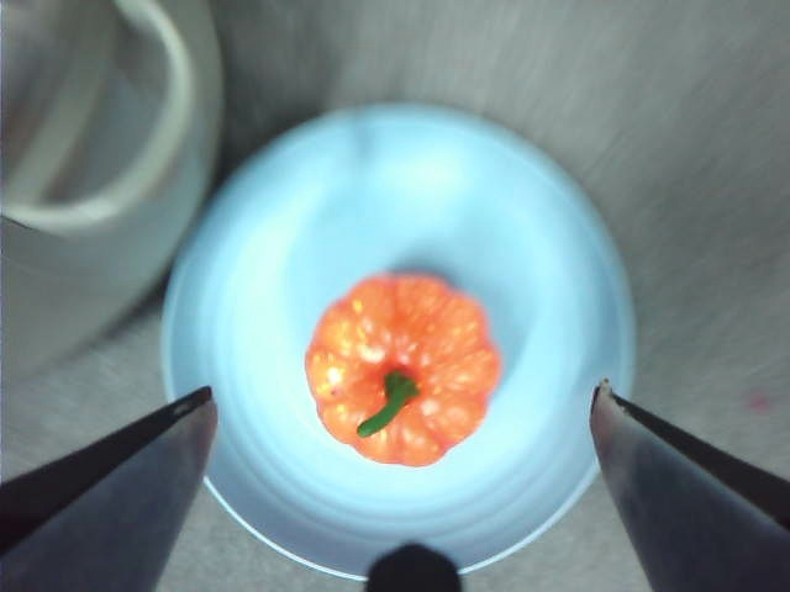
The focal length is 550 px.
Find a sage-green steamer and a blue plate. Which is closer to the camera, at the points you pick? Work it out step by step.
Sage-green steamer: at (75, 147), depth: about 15.8 cm
Blue plate: at (283, 221), depth: about 26.5 cm
Depths: 15.8 < 26.5
Closer to the camera: sage-green steamer
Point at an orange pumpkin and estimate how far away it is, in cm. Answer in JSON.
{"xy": [404, 368], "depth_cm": 20.7}
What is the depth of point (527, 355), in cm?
26.0
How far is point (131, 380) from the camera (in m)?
0.267
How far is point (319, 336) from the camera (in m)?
0.213
